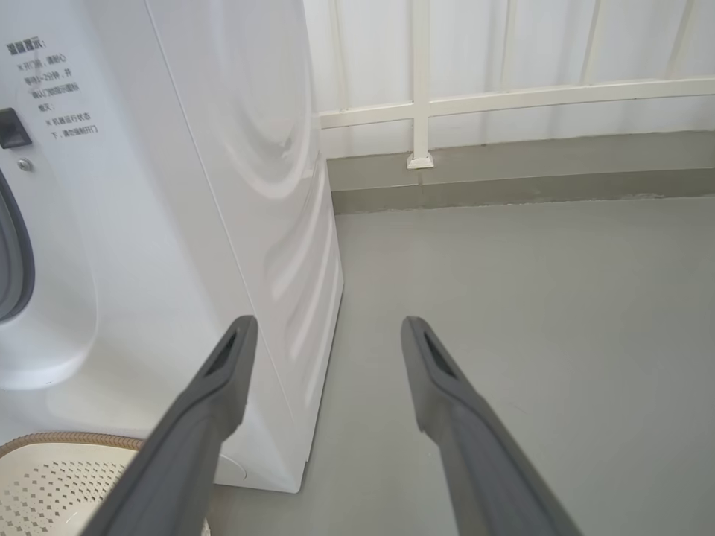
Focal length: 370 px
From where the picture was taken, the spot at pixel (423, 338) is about 3.7 in away.
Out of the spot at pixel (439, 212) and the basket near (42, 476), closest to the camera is the basket near (42, 476).
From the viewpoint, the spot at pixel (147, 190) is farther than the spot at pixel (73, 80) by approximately 1.3 in.
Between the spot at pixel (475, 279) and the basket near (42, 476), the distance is 29.7 in.
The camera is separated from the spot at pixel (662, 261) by 28.9 in.
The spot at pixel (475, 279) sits 29.7 in from the camera.
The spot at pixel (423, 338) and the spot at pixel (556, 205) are 38.2 in apart.
